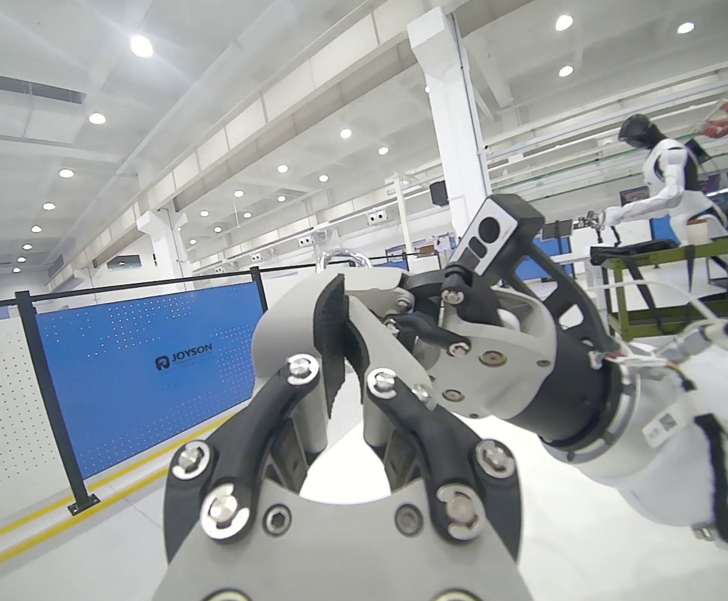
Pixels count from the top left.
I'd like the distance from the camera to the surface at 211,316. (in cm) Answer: Its depth is about 223.3cm.
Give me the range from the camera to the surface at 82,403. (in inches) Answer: Close to 61.0in.
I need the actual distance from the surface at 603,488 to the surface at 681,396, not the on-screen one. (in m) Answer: It's about 0.350m.
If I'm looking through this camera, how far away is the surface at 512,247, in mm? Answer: Its depth is about 209mm.
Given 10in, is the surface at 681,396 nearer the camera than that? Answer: Yep.
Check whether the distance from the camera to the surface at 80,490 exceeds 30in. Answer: Yep.
